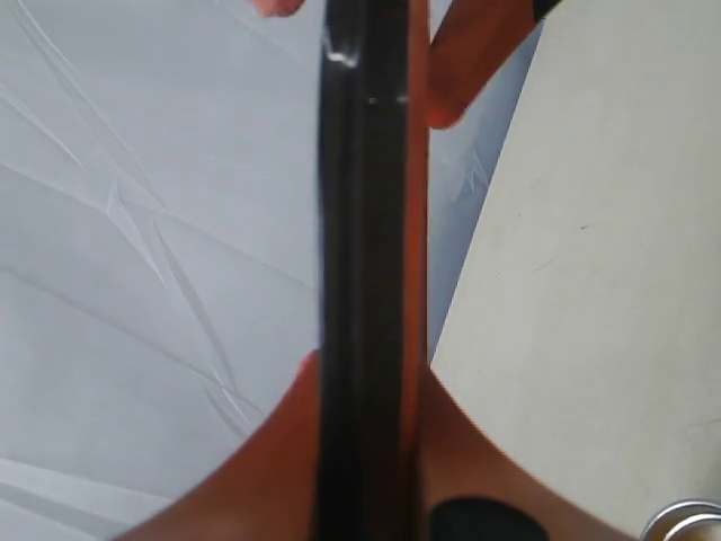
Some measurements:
From the look of it, point (316, 80) is 0.673 m from the camera.
The image puts point (69, 487) at a depth of 0.514 m.
The distance separating point (316, 80) and point (49, 450) is roughly 0.477 m.
In this image, the depth of point (648, 91) is roughly 0.589 m.
The distance between the camera and point (652, 44) comes out to 0.620 m.
